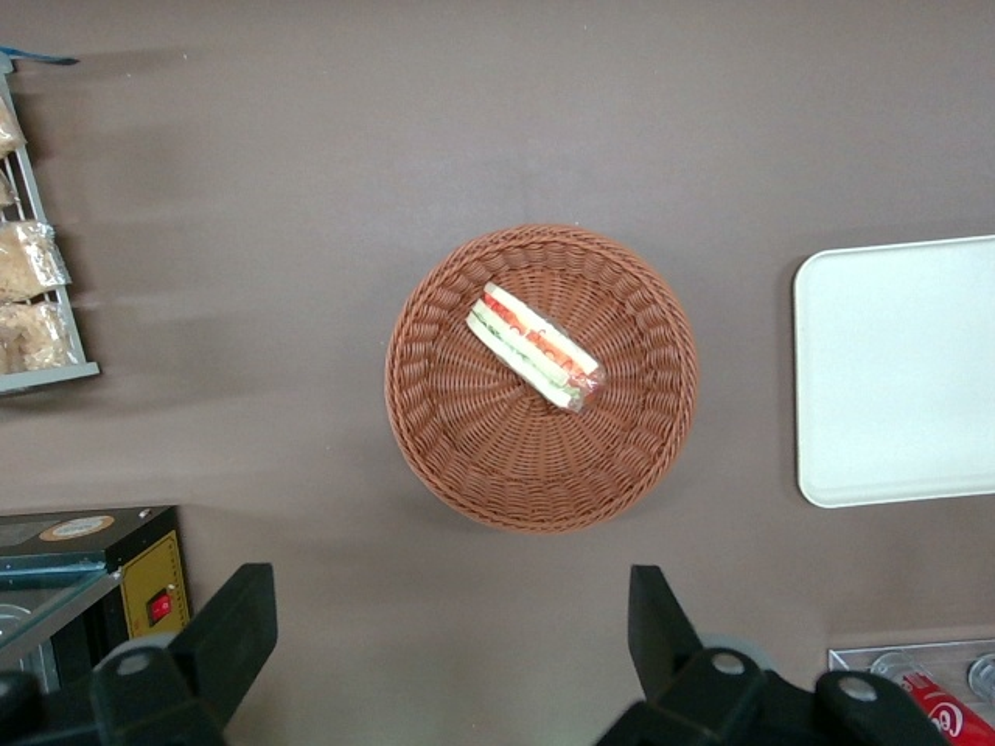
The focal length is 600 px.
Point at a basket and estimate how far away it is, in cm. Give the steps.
Pixel: (523, 465)
Opposite edges: (386, 379), (695, 379)
Size in pixels = 695 − 386 = 309 px
Real size ≈ 28.8 cm
Depth = focal length × real size ÷ size in pixels = 600 × 28.8 ÷ 309 = 55.9 cm
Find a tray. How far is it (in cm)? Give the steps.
Pixel: (893, 319)
Opposite edges: (893, 246), (899, 501)
Size in pixels = √((899 − 893)² + (501 − 246)²) = 255 px
Real size ≈ 26.4 cm
Depth = focal length × real size ÷ size in pixels = 600 × 26.4 ÷ 255 = 62.1 cm
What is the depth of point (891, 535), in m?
0.64
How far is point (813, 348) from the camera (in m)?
0.61
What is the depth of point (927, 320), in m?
0.60
